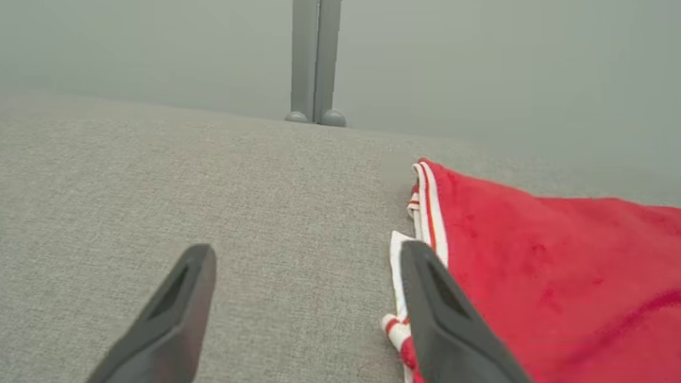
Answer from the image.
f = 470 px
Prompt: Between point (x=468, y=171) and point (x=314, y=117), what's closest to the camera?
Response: point (x=468, y=171)

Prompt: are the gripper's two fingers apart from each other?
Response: yes, they're apart

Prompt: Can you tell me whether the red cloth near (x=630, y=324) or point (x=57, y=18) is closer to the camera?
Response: red cloth near (x=630, y=324)

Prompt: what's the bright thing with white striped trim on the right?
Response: it's a red piece of fabric, probably a garment.

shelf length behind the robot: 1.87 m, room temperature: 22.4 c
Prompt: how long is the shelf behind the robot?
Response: the shelf behind the robot is 1.87 m long.

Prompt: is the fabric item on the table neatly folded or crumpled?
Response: crumpled

